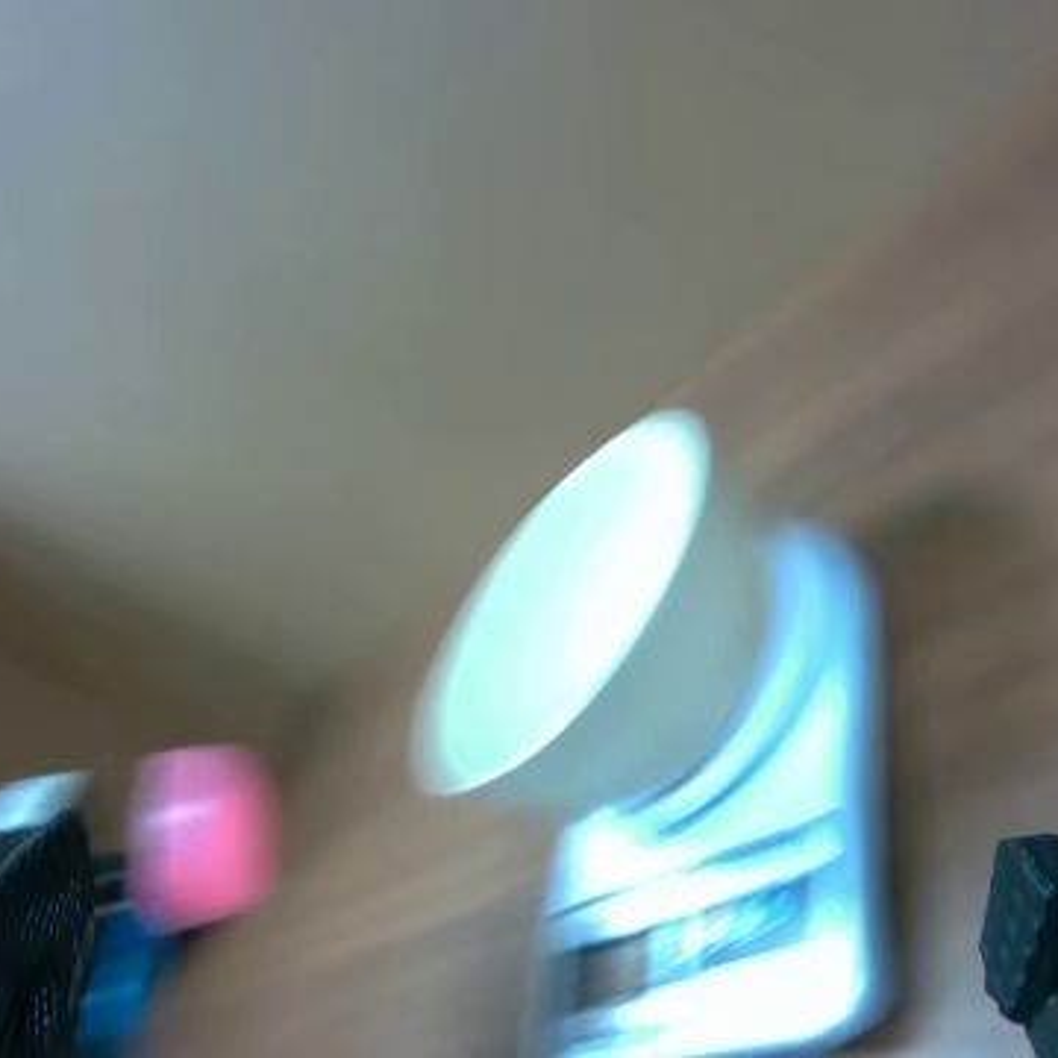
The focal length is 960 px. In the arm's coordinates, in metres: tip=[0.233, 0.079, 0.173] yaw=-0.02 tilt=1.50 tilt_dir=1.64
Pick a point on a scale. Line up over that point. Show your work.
Scale: at (718, 900)
Where the gripper would land: right of the image
Error right in the image ≈ -0.123 m
Error up in the image ≈ 0.149 m
Image right, in the arm's axes = (cos(yaw), sin(yaw)) = (cos(-0.02), sin(-0.02)) = (1.000, -0.020)
Image up, in the arm's axes = (-sin(yaw), cos(yaw)) = (0.020, 1.000)
Move = error right × image right + error up × image up = -0.123 × (1.000, -0.020) + 0.149 × (0.020, 1.000) = (-0.120, 0.151) m
Goal = tip + move = (0.233, 0.079) + (-0.120, 0.151) = (0.113, 0.230) m
Distance to move = √((-0.120)² + 0.151²) = 0.193 m
Lined up before moving (within 0.02 m)? 0.193 ≥ 0.02, so no
